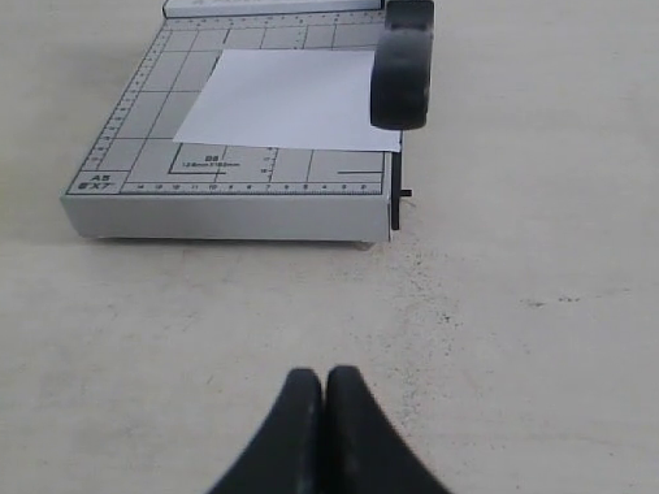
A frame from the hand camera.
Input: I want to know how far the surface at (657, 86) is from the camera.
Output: 43.0 cm
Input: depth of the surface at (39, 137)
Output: 45.6 cm
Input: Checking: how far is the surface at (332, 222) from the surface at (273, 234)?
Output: 3.4 cm
